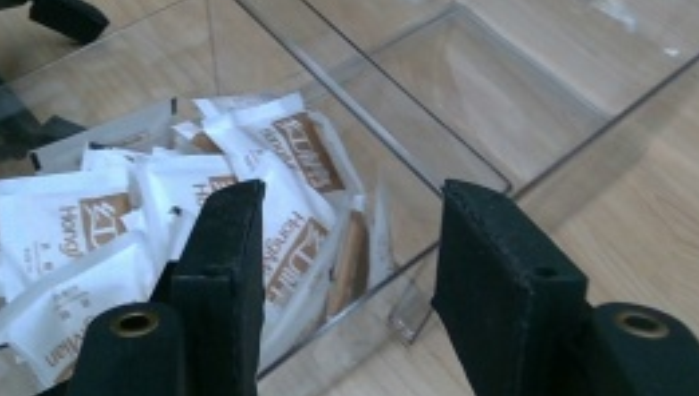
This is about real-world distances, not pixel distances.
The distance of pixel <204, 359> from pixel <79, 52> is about 18.5 centimetres.
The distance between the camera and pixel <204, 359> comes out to 7.4 centimetres.
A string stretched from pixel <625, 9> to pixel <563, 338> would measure 28.9 centimetres.
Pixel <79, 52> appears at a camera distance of 21.8 centimetres.
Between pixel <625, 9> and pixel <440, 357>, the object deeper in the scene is pixel <625, 9>.
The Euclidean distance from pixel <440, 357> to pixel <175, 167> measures 14.5 centimetres.
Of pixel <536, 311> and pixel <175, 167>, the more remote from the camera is pixel <175, 167>.
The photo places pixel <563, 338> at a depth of 7.6 centimetres.
